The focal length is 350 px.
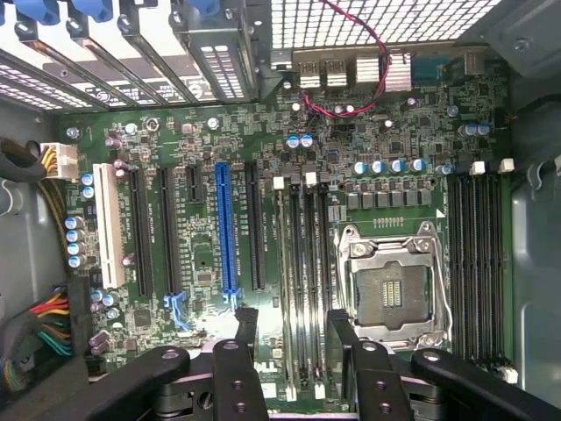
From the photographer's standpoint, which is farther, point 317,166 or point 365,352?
point 317,166

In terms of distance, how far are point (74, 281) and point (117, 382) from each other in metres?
0.18

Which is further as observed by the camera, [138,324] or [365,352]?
[138,324]

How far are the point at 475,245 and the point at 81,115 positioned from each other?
0.30m

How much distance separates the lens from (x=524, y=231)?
243 mm

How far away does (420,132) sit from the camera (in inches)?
9.65

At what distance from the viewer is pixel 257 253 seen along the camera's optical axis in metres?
0.25

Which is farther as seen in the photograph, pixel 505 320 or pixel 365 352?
pixel 505 320

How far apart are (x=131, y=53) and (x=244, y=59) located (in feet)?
0.17

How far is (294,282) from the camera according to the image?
0.25m

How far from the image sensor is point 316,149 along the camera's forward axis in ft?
0.80

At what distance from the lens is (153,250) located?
0.811 ft

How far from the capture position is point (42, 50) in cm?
14.7

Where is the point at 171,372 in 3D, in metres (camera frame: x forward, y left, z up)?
(0.088, 0.028, -0.041)

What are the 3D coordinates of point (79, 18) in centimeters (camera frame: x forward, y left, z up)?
(13.3, 7.8, 7.6)

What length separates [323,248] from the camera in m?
0.25

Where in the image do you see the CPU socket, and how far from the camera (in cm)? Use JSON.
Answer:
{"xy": [391, 286], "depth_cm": 24.8}

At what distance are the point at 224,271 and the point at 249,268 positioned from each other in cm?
1.9
